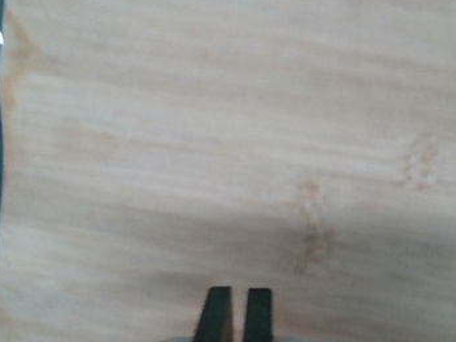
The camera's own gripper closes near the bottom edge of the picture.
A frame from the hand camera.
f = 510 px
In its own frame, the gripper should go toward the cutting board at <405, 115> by 6 cm to the right and 7 cm up.
